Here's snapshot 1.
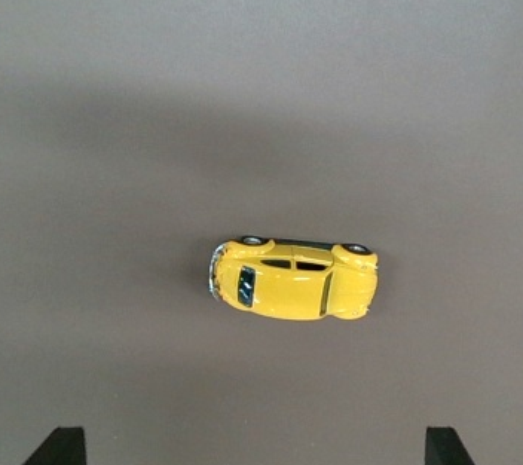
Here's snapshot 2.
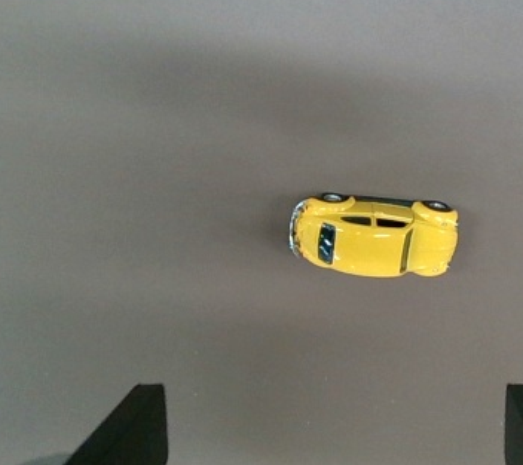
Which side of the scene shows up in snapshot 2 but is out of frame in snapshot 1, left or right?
left
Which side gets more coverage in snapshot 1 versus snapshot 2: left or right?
right
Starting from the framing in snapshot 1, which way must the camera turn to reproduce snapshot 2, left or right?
left
